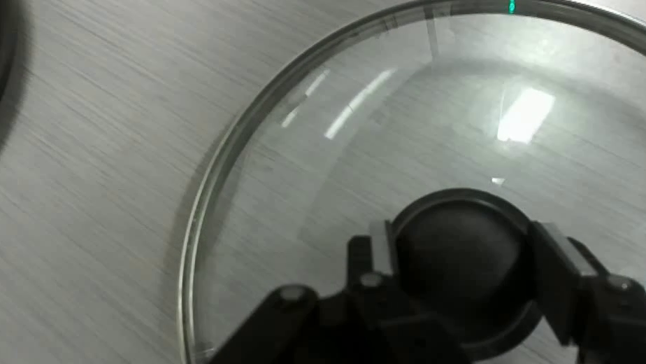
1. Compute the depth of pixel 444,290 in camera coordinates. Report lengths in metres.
0.159 meters
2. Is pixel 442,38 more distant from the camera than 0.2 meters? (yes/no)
yes
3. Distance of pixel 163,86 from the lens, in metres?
0.297 meters
